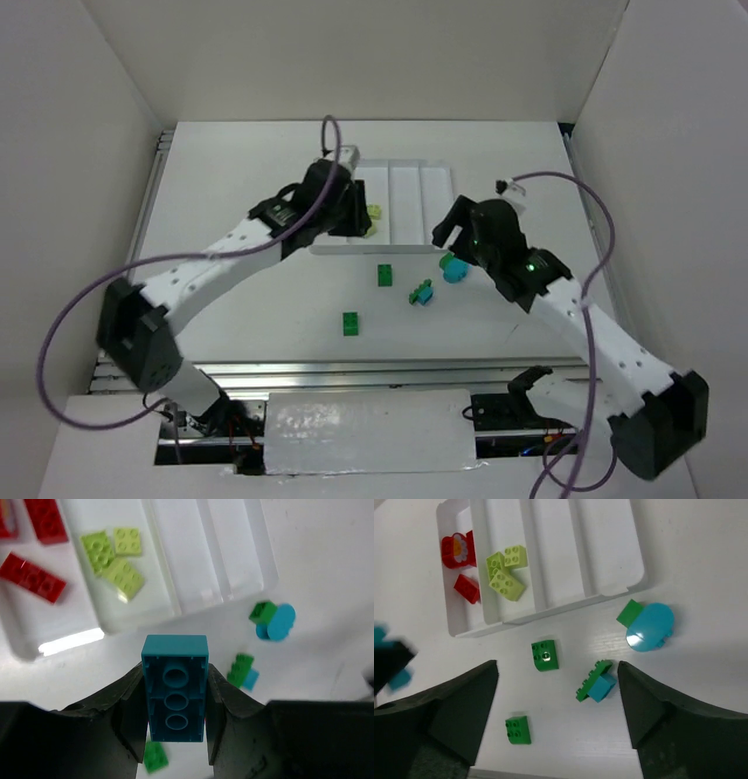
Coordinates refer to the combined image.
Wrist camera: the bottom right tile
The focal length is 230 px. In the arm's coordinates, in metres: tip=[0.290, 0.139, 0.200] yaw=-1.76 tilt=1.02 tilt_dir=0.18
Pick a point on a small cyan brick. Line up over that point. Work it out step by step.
Small cyan brick: pixel (601, 689)
Spot straight below the gripper: (632, 657)
Error right in the image ≈ -0.031 m
Error up in the image ≈ -0.041 m
Image right, in the arm's axes = (cos(yaw), sin(yaw)) = (cos(-1.76), sin(-1.76)) = (-0.188, -0.982)
Image up, in the arm's axes = (-sin(yaw), cos(yaw)) = (0.982, -0.188)
Move = error right · image right + error up · image up = -0.031 · (-0.188, -0.982) + (-0.041) · (0.982, -0.188) = (-0.034, 0.038) m
Goal = tip + move = (0.290, 0.139) + (-0.034, 0.038) = (0.256, 0.177) m
Distance to move = √((-0.034)² + 0.038²) = 0.051 m
Lined up before the move (within 0.02 m)? 0.051 ≥ 0.02, so no
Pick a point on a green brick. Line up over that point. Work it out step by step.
Green brick: pixel (629, 611)
Spot straight below the gripper: (632, 657)
Error right in the image ≈ 0.007 m
Error up in the image ≈ 0.056 m
Image right, in the arm's axes = (cos(yaw), sin(yaw)) = (cos(-1.76), sin(-1.76)) = (-0.188, -0.982)
Image up, in the arm's axes = (-sin(yaw), cos(yaw)) = (0.982, -0.188)
Move = error right · image right + error up · image up = 0.007 · (-0.188, -0.982) + 0.056 · (0.982, -0.188) = (0.054, -0.017) m
Goal = tip + move = (0.290, 0.139) + (0.054, -0.017) = (0.344, 0.122) m
Distance to move = √(0.054² + (-0.017)²) = 0.057 m
Lined up before the move (within 0.02 m)? 0.057 ≥ 0.02, so no
